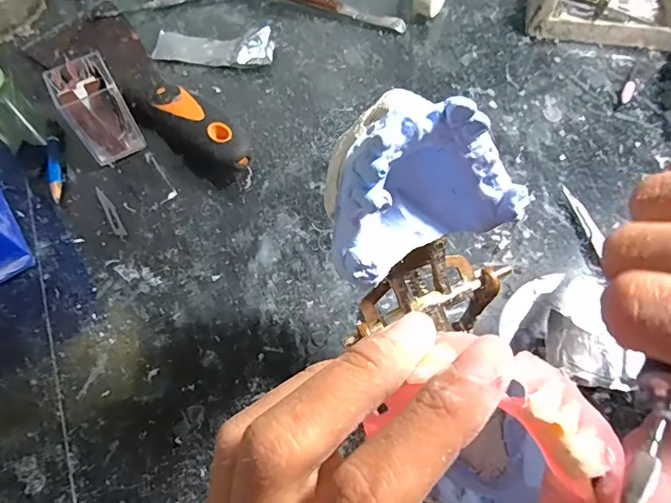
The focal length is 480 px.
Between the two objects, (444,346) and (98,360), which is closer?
(444,346)

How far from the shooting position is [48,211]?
0.299m

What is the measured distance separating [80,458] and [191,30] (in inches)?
11.79

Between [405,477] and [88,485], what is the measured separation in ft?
0.675

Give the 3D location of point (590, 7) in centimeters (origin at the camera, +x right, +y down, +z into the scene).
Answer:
(17.5, -16.7, 34.6)

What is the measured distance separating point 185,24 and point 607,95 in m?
0.302

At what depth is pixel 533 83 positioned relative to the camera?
330 mm

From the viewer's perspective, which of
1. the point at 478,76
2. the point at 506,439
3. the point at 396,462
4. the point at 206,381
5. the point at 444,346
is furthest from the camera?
the point at 478,76

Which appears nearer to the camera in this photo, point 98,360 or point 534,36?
point 98,360

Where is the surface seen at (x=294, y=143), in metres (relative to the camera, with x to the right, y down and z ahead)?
(-0.026, -0.069, 0.315)

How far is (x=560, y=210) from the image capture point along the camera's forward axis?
0.939 feet

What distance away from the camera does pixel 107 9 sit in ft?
1.223

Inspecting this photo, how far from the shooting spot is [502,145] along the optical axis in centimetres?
31.0

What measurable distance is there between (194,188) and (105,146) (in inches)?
2.33

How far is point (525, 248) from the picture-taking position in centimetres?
27.7

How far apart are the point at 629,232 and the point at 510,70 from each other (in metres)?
0.241

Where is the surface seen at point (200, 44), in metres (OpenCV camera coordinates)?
(-0.098, -0.149, 0.357)

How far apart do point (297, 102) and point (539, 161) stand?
0.160 metres

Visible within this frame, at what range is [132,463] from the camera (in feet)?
0.751

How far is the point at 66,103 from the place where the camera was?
0.891 feet

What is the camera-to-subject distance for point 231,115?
327 mm

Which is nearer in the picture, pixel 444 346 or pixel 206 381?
pixel 444 346

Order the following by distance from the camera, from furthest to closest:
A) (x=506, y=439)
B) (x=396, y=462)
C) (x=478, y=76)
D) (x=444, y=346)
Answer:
(x=478, y=76) > (x=506, y=439) > (x=444, y=346) > (x=396, y=462)
